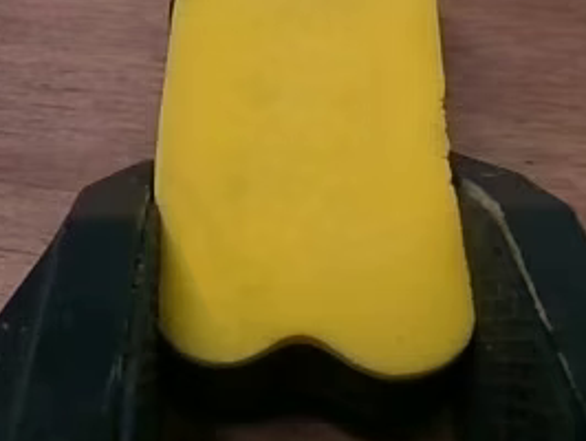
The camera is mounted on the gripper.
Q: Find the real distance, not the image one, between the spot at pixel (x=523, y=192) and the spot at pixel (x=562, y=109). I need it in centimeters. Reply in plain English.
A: Estimated: 4.0 centimeters.
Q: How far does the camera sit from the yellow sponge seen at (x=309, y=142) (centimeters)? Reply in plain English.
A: About 8.9 centimeters.
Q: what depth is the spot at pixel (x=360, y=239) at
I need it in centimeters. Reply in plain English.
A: Looks like 8.4 centimeters.
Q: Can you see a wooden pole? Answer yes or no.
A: No
